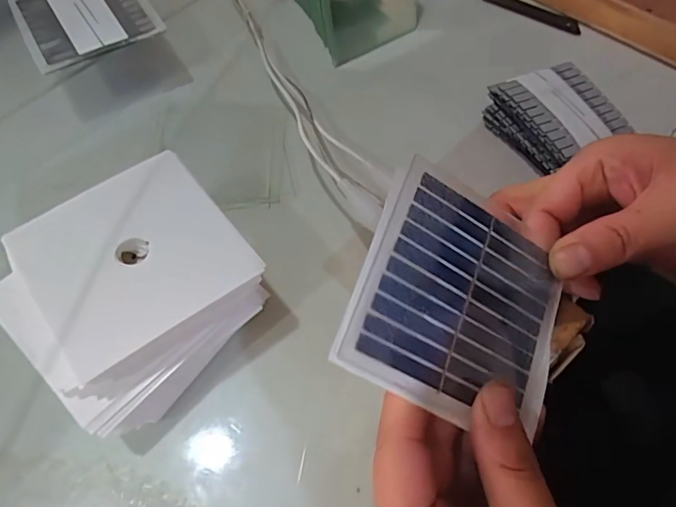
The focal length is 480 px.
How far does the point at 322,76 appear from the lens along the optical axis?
408 millimetres

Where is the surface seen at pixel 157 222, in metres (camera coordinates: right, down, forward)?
(-0.095, -0.016, 0.254)

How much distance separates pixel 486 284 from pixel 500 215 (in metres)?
0.033

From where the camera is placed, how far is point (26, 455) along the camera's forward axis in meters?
0.263

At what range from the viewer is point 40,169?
34.8 cm

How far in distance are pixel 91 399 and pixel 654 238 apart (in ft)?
0.864

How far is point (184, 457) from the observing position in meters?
0.265

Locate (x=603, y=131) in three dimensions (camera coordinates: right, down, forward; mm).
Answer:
(196, -90, 358)

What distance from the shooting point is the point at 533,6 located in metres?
0.458

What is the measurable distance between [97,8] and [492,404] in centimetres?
38.4

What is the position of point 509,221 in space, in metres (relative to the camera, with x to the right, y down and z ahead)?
(0.076, -0.014, 0.215)

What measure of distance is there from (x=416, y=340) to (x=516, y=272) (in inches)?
2.35

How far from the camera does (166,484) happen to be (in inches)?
10.14

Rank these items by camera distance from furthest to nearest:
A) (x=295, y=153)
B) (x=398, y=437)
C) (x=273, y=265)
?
1. (x=295, y=153)
2. (x=273, y=265)
3. (x=398, y=437)

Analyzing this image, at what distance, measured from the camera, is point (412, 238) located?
0.192 meters

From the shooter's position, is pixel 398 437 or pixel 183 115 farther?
pixel 183 115

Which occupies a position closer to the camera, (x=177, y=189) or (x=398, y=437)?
(x=398, y=437)

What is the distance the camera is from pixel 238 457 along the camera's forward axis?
264mm

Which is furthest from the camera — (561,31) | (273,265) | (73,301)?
(561,31)

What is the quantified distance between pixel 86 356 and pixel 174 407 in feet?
0.236

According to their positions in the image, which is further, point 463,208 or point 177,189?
point 177,189

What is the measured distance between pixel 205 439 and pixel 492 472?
16.4 cm

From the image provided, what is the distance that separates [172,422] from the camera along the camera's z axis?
10.73 inches
